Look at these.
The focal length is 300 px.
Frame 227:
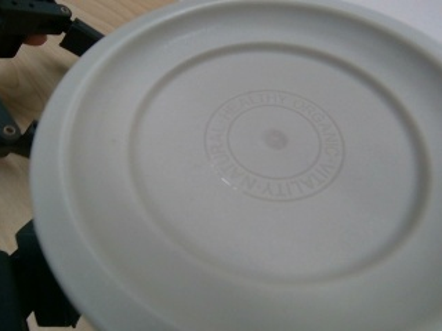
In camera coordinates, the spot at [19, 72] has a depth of 9.5 inches.
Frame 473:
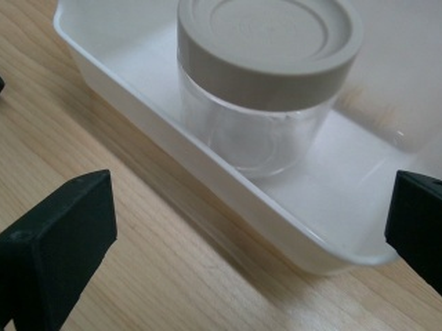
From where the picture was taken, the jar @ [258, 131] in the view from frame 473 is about 5.9 inches away.
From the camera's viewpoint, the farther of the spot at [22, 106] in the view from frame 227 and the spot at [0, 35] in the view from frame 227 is the spot at [22, 106] in the view from frame 227.
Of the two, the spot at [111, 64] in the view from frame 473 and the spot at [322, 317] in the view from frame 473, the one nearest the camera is the spot at [322, 317] in the view from frame 473.
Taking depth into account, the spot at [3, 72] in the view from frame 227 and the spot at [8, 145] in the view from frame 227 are 5.3 inches apart.
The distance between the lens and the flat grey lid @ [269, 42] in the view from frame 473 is 4.9 inches.
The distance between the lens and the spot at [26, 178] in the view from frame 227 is 7.3 inches.
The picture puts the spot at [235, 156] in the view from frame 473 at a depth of 6.6 inches.
